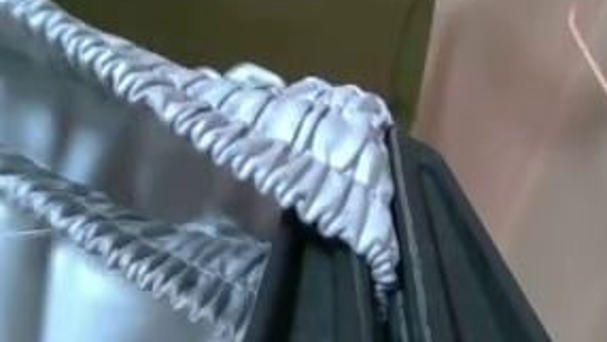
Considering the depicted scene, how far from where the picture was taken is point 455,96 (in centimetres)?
65.2

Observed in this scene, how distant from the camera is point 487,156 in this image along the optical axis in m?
0.665

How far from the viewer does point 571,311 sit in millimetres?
681

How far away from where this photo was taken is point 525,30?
0.595 m

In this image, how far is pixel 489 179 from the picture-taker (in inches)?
26.38

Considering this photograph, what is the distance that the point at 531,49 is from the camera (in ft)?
1.968

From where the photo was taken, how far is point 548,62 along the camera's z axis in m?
0.598
